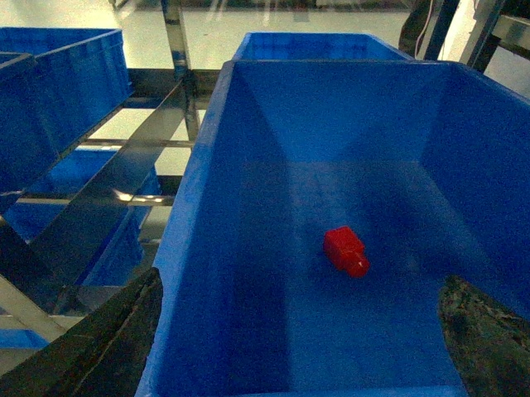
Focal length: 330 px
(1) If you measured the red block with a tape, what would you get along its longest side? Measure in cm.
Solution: Estimated 6.3 cm.
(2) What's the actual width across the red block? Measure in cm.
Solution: About 4.2 cm across.
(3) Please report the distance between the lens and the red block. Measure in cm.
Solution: Somewhere near 36.8 cm.
